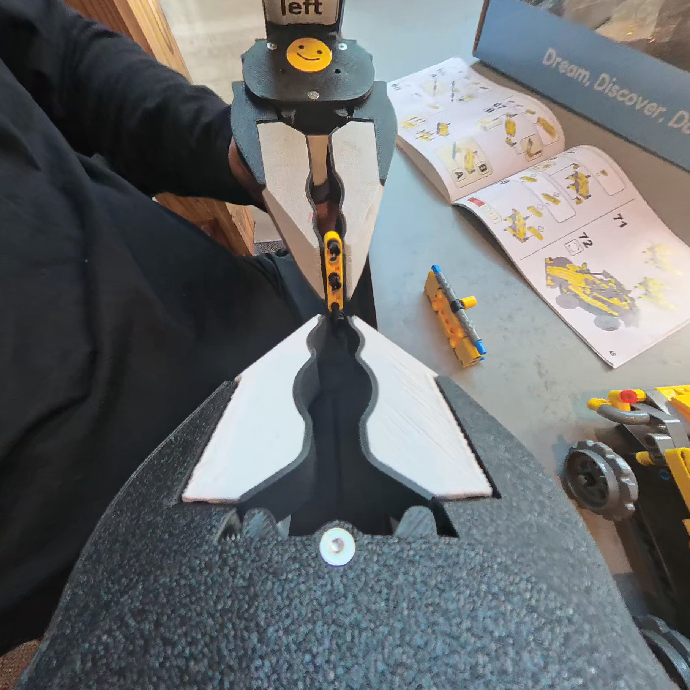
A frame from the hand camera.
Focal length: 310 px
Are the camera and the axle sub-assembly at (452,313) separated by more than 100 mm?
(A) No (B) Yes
B
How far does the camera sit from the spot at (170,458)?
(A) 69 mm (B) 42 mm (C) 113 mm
A
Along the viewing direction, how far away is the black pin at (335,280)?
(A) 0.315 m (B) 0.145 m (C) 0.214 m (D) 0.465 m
B
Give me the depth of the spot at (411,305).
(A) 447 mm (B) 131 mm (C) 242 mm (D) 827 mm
C
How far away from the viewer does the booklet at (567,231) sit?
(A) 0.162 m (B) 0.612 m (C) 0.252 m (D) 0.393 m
C
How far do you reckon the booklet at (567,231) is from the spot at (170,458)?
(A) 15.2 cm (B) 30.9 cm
B
